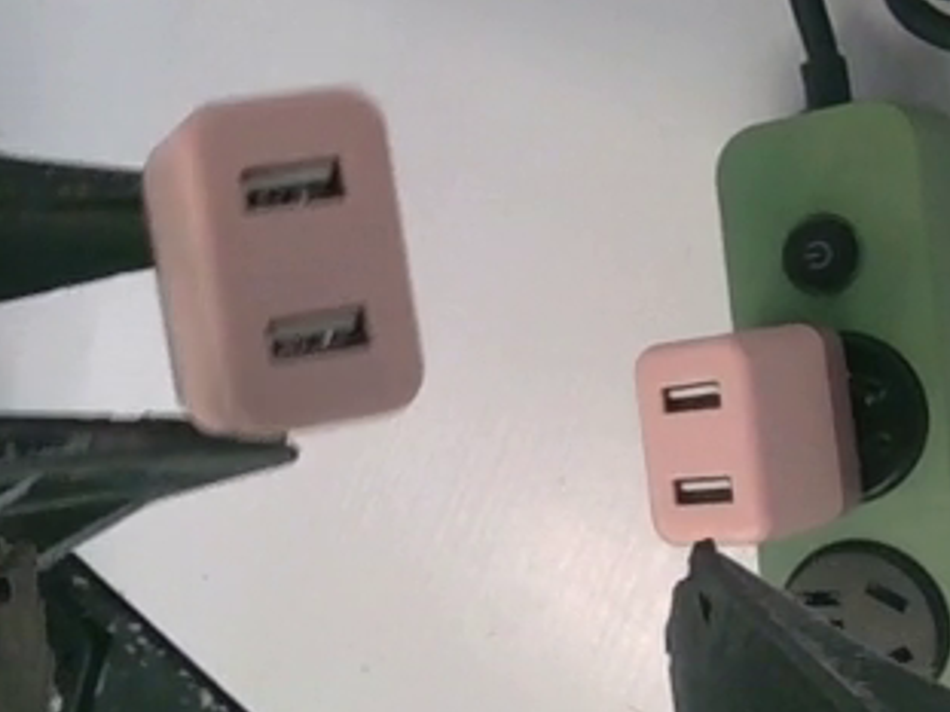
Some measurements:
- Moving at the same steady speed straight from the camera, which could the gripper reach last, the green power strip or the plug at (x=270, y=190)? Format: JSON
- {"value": "the green power strip"}
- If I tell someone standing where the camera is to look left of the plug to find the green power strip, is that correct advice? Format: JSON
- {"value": "no"}
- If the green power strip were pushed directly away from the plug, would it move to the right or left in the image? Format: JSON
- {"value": "right"}
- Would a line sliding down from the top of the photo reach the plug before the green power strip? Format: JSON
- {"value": "yes"}
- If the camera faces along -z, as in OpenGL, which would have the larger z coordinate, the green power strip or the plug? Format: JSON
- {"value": "the plug"}
